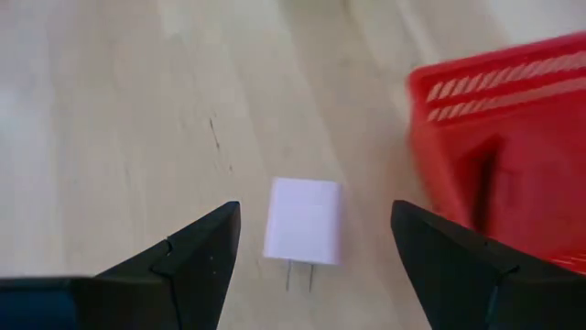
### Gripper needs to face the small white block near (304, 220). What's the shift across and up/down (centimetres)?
left 0.4 centimeters and down 2.8 centimeters

